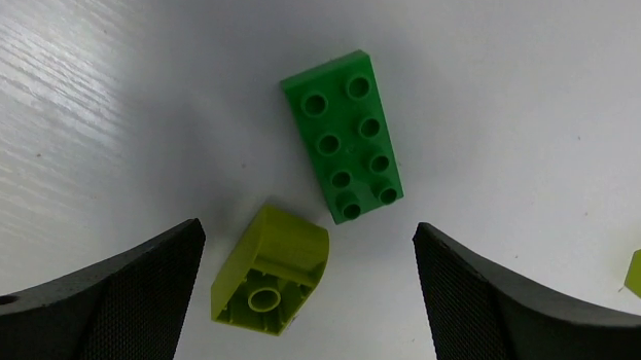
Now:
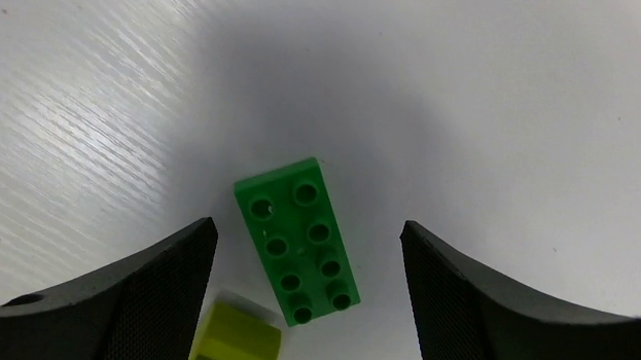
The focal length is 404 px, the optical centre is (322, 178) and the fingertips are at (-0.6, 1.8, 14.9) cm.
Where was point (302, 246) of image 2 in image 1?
[354, 142]
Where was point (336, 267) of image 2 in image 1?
[386, 162]
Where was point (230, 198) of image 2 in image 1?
[278, 95]
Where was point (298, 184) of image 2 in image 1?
[352, 77]
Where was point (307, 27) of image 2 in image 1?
out of view
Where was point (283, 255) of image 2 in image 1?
[335, 152]
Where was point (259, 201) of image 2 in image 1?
[313, 96]
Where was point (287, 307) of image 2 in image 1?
[335, 206]
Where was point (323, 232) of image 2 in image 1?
[374, 127]
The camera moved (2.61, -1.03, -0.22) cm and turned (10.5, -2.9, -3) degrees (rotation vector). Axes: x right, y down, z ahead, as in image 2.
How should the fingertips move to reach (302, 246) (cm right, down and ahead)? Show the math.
Match in image 1: (354, 142)
Lens distortion: small
Corrected for the turn = (354, 142) rotated by (-10.5, 2.9, 3) degrees = (375, 219)
Shift in x = 375 − 302 = 73 px
Pixels from centre = 375 − 322 = 53 px
Depth = (focal length × move right − pixels from centre × move ahead) / shift = (404 × 2.61 − 53 × (-0.22)) / 73 = (1054.44 − (-11.66)) / 73 = 1066.1 / 73 = 14.6 cm
Right of the camera = (x − centre x) × depth / focal length = (302 − 322) × 14.6 / 404 = -0.7 cm
Down from the camera = (y − centre y) × depth / focal length = (246 − 178) × 14.6 / 404 = 2.5 cm
From the fingertips = (right, down, depth) − fingertips = (-0.7, 2.5, 14.6) − (-0.6, 1.8, 14.9) = (-0.1, 0.7, -0.3) cm
Between the fingers? yes
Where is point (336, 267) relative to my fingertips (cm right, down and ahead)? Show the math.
Match in image 1: (386, 162)
Lens distortion: small
Corrected for the turn = (386, 162) rotated by (-10.5, 2.9, 3) degrees = (407, 241)
Shift in x = 407 − 336 = 71 px
Pixels from centre = 407 − 322 = 85 px
Depth = (focal length × move right − pixels from centre × move ahead) / shift = (404 × 2.61 − 85 × (-0.22)) / 71 = (1054.44 − (-18.7)) / 71 = 1073.14 / 71 = 15.1 cm
Right of the camera = (x − centre x) × depth / focal length = (336 − 322) × 15.1 / 404 = 0.5 cm
Down from the camera = (y − centre y) × depth / focal length = (267 − 178) × 15.1 / 404 = 3.3 cm
From the fingertips = (right, down, depth) − fingertips = (0.5, 3.3, 15.1) − (-0.6, 1.8, 14.9) = (1.1, 1.5, 0.2) cm
Between the fingers? maybe
